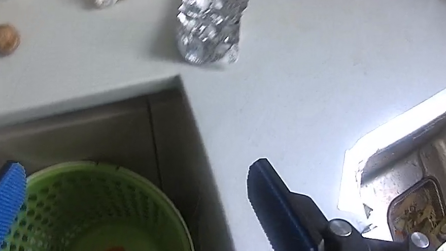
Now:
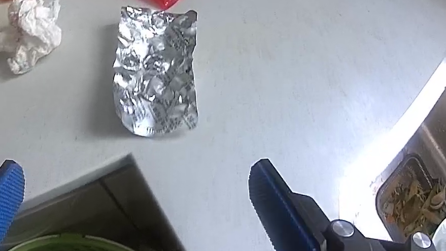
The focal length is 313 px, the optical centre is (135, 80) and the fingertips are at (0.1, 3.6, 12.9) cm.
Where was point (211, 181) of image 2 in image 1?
[240, 107]
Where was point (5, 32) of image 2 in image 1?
out of view
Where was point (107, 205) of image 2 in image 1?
[145, 143]
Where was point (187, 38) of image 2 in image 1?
[241, 2]
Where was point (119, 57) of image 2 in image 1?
[184, 4]
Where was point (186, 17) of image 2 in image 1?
out of view
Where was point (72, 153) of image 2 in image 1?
[132, 67]
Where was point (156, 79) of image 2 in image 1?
[210, 27]
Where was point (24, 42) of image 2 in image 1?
out of view
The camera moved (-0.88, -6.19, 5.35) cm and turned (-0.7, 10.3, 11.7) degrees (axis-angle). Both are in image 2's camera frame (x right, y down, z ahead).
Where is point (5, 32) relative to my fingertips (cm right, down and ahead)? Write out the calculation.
In image 1: out of view, so can't triangulate
Depth ≈ 26.6 cm
Right of the camera ≈ -11.9 cm
Down from the camera ≈ -4.4 cm
Offset = (right, down, depth) − fingertips = (-11.9, -4.4, 26.6) − (0.1, 3.6, 12.9) = (-12.0, -8.0, 13.7) cm
Is that point where the fingertips would close? no
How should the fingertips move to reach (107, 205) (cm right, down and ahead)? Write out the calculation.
In image 1: (145, 143)
Lens distortion: too large to triangulate
Depth ≈ 33.0 cm
Right of the camera ≈ -3.2 cm
Down from the camera ≈ 14.0 cm
Offset = (right, down, depth) − fingertips = (-3.2, 14.0, 33.0) − (0.1, 3.6, 12.9) = (-3.3, 10.4, 20.1) cm
Is that point where the fingertips would close? no
